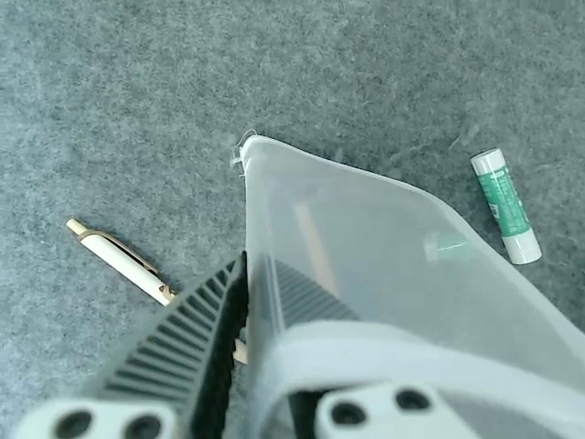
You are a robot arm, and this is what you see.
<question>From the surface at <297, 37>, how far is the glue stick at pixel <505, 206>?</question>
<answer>roughly 167 millimetres</answer>
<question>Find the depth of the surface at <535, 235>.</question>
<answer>roughly 268 millimetres</answer>
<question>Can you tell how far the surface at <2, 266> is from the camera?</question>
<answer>roughly 242 millimetres</answer>
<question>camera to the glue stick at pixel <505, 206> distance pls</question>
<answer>roughly 263 millimetres</answer>
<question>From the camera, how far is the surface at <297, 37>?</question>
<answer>roughly 250 millimetres</answer>
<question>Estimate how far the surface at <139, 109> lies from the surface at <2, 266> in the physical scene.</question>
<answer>roughly 122 millimetres</answer>
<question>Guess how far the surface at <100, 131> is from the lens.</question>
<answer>roughly 243 millimetres</answer>
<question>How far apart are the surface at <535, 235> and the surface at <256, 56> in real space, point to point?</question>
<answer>roughly 210 millimetres</answer>
